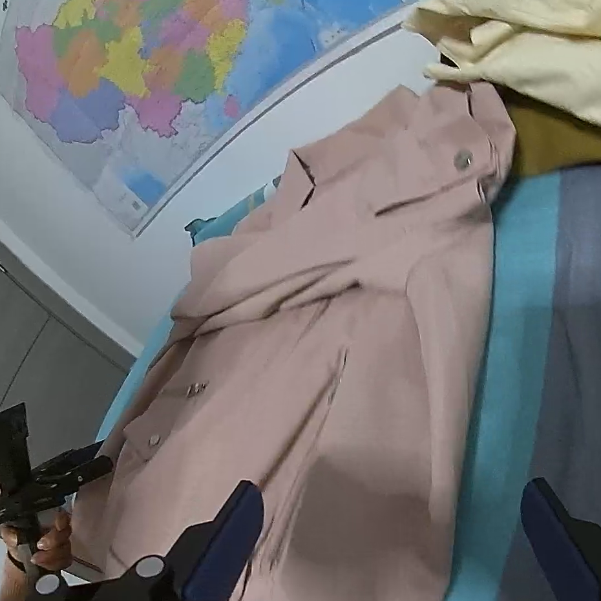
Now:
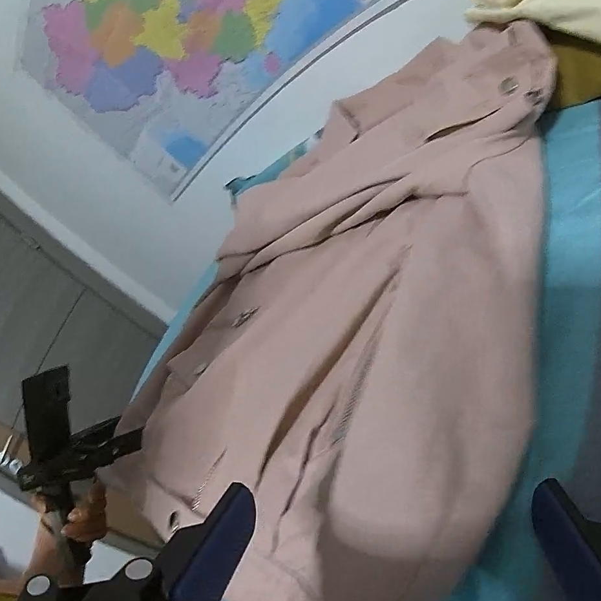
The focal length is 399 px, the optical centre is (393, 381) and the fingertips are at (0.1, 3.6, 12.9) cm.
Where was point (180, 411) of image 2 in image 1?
[137, 487]
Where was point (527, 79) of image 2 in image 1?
[483, 156]
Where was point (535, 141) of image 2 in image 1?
[486, 227]
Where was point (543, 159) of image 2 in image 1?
[493, 249]
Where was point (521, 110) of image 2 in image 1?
[473, 199]
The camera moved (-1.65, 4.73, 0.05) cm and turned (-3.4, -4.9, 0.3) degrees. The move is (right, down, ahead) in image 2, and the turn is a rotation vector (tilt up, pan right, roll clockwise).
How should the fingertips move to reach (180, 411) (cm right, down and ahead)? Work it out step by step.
Same point in image 1: (137, 487)
Lens distortion: too large to triangulate
Estimated depth ≈ 27.3 cm
Right of the camera ≈ -16.2 cm
Down from the camera ≈ 2.3 cm
From the fingertips = (right, down, depth) - fingertips = (-16.2, 2.3, 27.3) - (0.1, 3.6, 12.9) = (-16.3, -1.3, 14.4) cm
Is that point where the fingertips would close? no
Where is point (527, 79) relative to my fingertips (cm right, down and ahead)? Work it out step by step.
Same point in image 1: (483, 156)
Lens distortion: too large to triangulate
Estimated depth ≈ 19.6 cm
Right of the camera ≈ 8.9 cm
Down from the camera ≈ -20.0 cm
From the fingertips = (right, down, depth) - fingertips = (8.9, -20.0, 19.6) - (0.1, 3.6, 12.9) = (8.8, -23.6, 6.7) cm
Is that point where the fingertips would close? no
